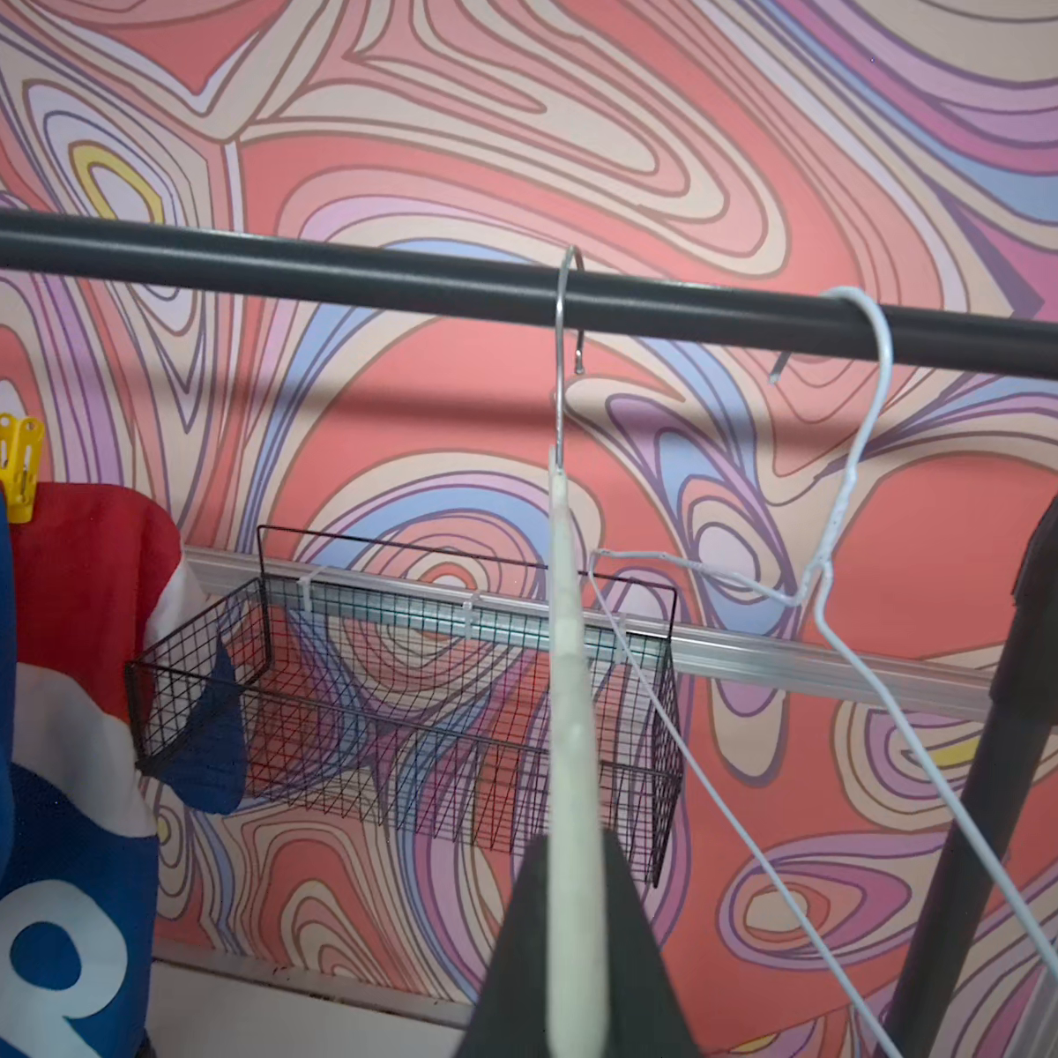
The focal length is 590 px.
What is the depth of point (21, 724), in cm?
36.8
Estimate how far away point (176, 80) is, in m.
0.479
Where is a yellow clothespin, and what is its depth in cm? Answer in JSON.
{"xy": [18, 435], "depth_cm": 33.2}
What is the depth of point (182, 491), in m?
0.570
